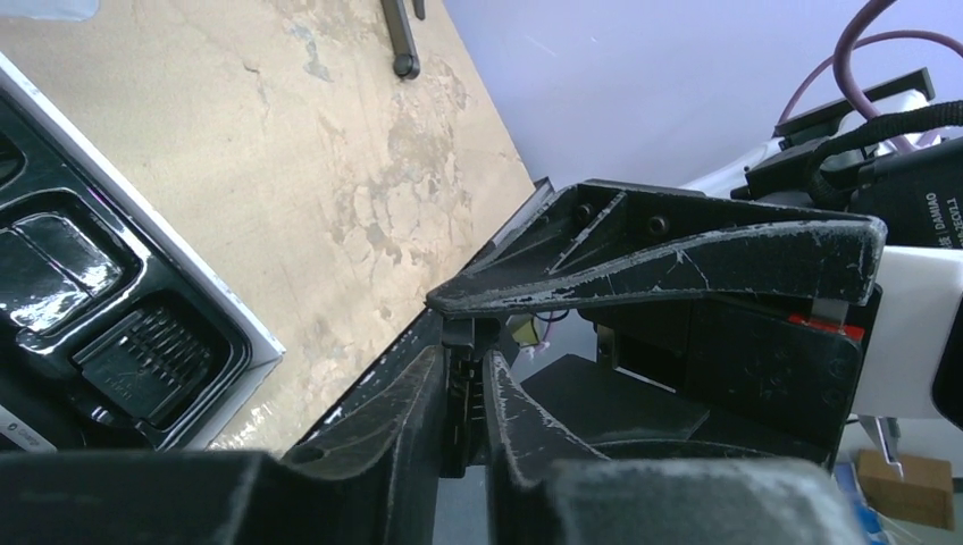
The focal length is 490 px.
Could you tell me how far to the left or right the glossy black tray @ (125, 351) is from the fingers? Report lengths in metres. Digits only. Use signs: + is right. -0.163
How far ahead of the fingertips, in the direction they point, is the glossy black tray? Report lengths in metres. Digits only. 0.045
